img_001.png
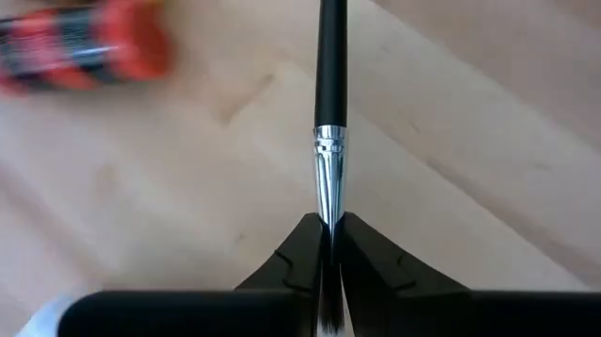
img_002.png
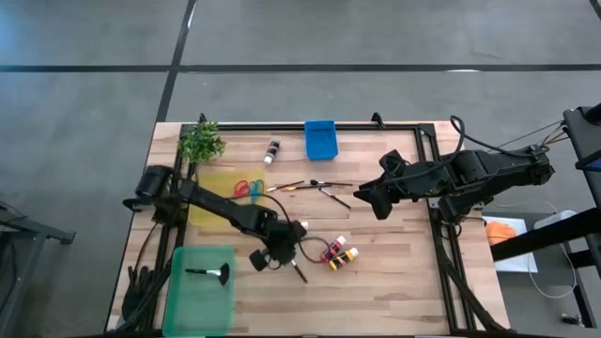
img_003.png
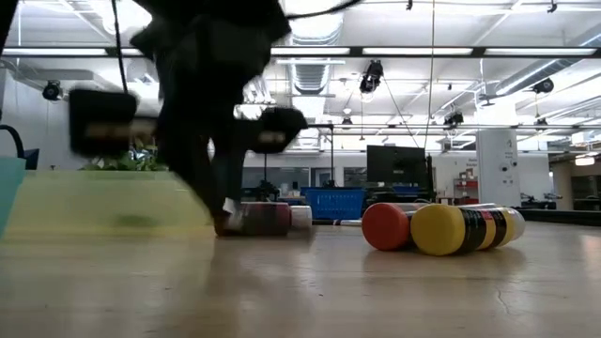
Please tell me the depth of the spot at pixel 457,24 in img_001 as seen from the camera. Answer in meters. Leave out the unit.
0.139

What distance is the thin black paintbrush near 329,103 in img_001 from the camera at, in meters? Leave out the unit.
0.102

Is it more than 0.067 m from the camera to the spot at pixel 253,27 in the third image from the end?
Yes.

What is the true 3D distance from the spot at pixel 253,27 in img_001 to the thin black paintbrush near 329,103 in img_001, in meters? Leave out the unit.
0.075

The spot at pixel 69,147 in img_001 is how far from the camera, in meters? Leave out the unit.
0.153

